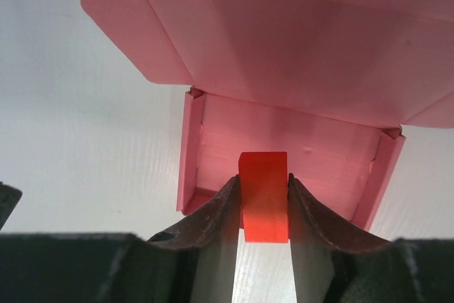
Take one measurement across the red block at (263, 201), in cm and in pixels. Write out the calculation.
Real size ≈ 4.8 cm
Opposite edges: (263, 151), (264, 242)
Size in pixels = √((264 - 263)² + (242 - 151)²) = 91 px
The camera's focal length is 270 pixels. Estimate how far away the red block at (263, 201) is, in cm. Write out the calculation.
Depth = focal length × real size / size in pixels = 270 × 4.8 / 91 = 14.2 cm
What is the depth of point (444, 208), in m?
0.189
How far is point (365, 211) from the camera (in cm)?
17.7
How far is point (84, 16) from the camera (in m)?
0.171
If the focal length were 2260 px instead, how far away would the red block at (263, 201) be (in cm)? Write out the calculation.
Depth = focal length × real size / size in pixels = 2260 × 4.8 / 91 = 119.2 cm
